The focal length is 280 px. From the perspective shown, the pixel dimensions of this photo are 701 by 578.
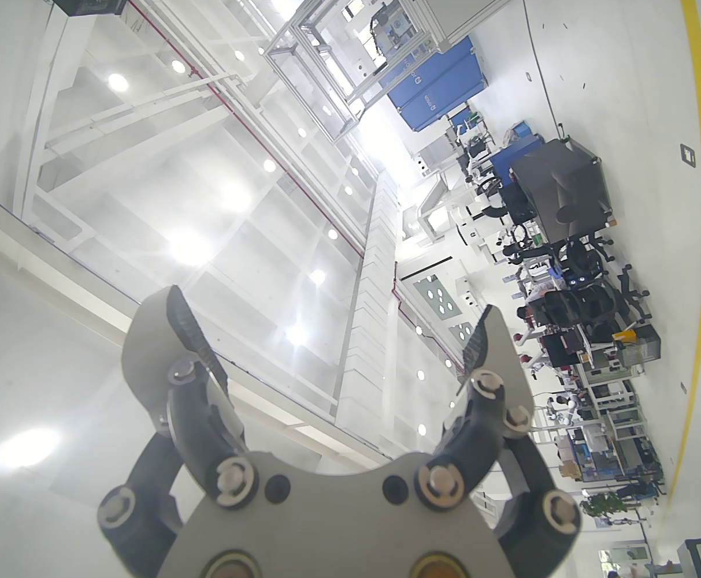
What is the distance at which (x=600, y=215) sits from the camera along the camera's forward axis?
2073 mm

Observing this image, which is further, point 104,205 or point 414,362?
point 414,362

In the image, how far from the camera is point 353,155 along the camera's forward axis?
7.61m

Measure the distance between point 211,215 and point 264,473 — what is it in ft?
15.21

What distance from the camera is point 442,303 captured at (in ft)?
24.09

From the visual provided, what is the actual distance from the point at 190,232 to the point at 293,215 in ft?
7.55

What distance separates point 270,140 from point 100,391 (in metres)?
5.23

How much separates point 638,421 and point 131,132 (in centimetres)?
849.7

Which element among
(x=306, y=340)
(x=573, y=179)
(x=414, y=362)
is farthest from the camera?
(x=414, y=362)

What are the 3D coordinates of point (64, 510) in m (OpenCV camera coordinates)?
(-2.195, 1.704, 1.784)

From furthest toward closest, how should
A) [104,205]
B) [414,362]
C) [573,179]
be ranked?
[414,362] > [104,205] > [573,179]

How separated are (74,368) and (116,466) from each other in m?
0.97

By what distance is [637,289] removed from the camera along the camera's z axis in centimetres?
279.5

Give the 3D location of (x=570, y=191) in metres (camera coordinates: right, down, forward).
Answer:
(1.610, -0.712, 1.989)

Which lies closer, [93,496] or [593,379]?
[93,496]

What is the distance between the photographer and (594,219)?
6.866 feet

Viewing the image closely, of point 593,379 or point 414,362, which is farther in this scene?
point 414,362

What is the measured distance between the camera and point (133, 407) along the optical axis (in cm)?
258.2

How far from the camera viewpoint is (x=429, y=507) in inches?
2.37

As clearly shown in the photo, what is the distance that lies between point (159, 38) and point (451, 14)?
18.873ft

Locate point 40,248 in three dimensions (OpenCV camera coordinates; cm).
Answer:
(-198.0, -26.5, 158.3)

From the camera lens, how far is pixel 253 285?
4.09 meters

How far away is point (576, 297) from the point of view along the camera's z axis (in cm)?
294.4
